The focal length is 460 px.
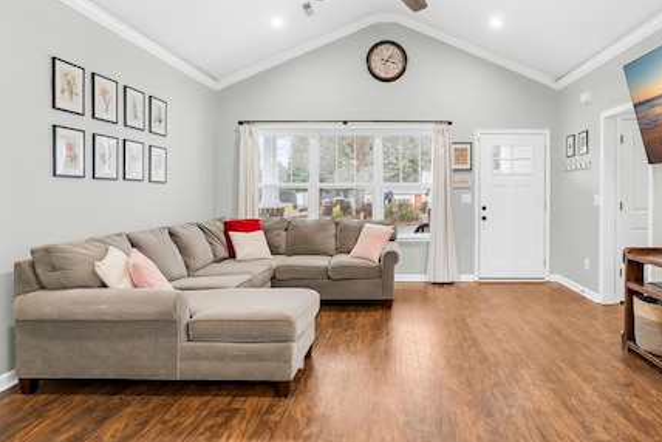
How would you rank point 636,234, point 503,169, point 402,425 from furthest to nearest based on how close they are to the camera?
point 503,169 → point 636,234 → point 402,425

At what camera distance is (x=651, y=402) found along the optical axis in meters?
2.36

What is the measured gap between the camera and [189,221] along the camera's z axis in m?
5.64

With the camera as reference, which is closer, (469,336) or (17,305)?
(17,305)

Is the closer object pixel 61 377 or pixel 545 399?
pixel 545 399

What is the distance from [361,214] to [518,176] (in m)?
2.16

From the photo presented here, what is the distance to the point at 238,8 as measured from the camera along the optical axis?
456cm

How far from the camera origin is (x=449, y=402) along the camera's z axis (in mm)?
2509

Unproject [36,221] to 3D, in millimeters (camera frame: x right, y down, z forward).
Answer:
(-1884, -4, 3299)

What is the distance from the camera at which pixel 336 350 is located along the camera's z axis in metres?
3.50

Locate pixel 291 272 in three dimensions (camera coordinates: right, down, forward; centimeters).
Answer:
(-37, 53, 487)

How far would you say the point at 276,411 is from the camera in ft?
8.33

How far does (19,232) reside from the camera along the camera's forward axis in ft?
10.4

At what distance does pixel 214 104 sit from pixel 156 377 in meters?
4.27

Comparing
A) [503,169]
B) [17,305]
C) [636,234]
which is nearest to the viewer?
[17,305]

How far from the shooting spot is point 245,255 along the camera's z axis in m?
5.19

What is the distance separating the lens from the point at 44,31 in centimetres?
332

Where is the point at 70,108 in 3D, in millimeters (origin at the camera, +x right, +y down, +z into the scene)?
(-1842, -816, 3578)

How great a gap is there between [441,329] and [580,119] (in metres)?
3.05

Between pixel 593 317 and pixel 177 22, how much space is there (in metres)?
4.76

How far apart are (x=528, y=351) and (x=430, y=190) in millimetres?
3034

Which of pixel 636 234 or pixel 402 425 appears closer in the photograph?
pixel 402 425

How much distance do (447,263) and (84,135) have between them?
162 inches
